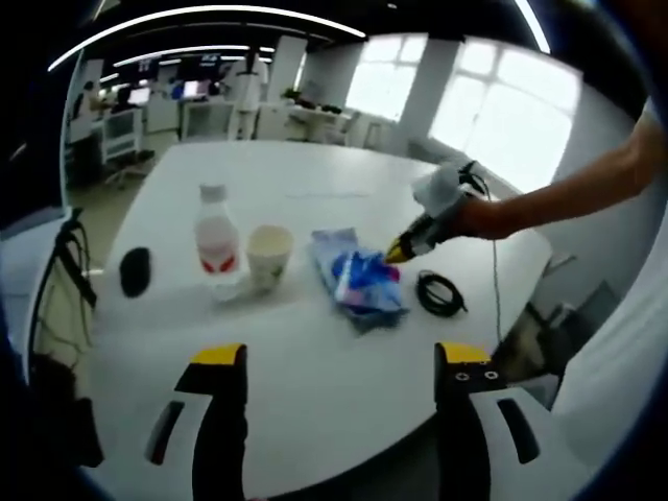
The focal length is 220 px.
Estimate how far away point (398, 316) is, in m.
0.354
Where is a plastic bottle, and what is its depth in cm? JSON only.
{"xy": [216, 235], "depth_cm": 21.8}
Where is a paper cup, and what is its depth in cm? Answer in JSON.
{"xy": [269, 242], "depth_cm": 30.6}
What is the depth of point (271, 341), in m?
0.267
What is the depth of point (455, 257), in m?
0.562
